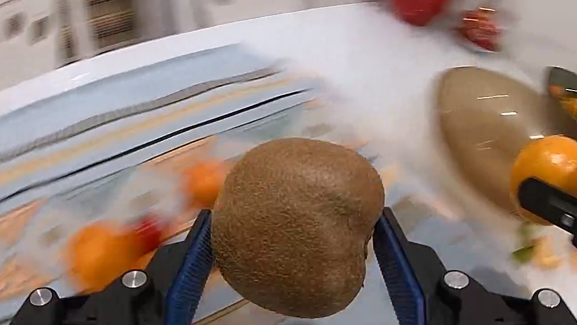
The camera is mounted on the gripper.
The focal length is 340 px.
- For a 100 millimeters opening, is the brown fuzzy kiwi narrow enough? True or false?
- true
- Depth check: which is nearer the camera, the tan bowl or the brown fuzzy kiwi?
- The brown fuzzy kiwi is in front.
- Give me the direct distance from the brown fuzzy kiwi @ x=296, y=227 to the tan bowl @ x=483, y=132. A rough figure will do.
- The distance is about 414 millimeters.
